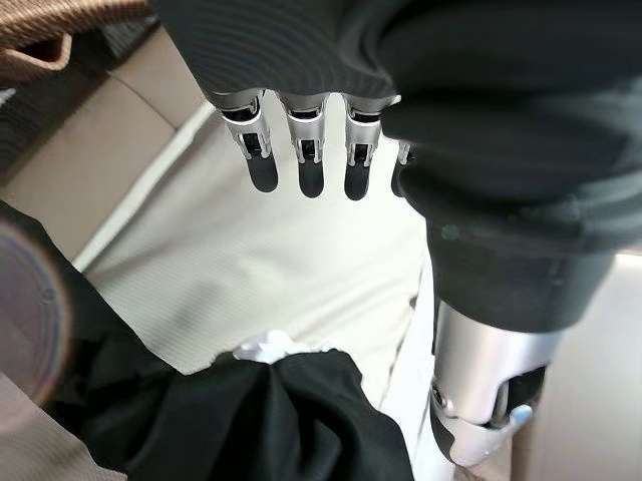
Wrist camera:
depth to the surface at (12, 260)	10 in
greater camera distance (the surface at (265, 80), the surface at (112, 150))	the surface at (112, 150)
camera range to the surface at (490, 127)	2 in
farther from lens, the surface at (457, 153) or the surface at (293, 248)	the surface at (293, 248)
